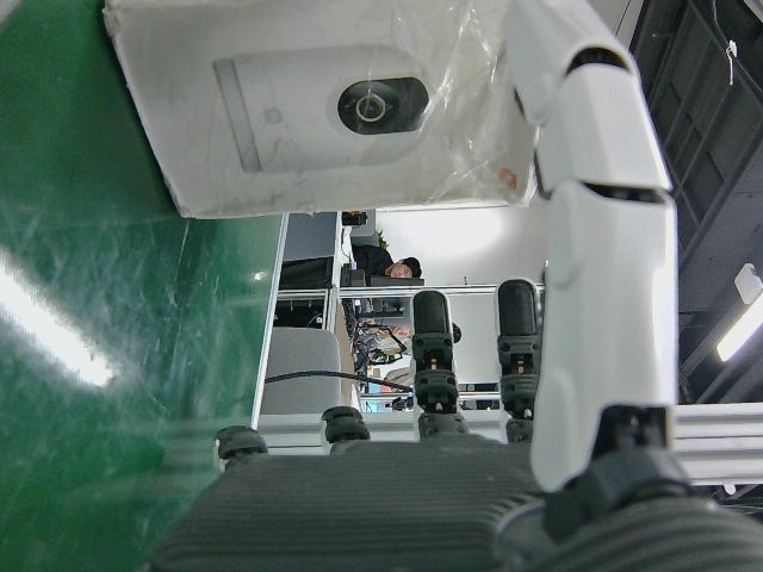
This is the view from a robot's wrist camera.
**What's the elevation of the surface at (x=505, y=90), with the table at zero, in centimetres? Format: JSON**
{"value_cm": 13.4}

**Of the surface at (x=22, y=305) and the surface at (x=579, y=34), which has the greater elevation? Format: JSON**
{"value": "surface at (x=579, y=34)"}

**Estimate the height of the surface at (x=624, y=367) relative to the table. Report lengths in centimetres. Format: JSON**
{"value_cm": 12.6}

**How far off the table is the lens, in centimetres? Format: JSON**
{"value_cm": 9.7}

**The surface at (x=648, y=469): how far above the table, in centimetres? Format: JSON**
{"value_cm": 12.7}

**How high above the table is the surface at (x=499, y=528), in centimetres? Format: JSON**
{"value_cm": 10.9}

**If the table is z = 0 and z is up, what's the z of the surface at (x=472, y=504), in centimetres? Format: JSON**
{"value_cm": 10.6}

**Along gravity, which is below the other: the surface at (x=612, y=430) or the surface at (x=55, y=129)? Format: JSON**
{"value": "surface at (x=55, y=129)"}

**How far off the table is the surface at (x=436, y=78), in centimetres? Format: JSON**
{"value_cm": 11.1}

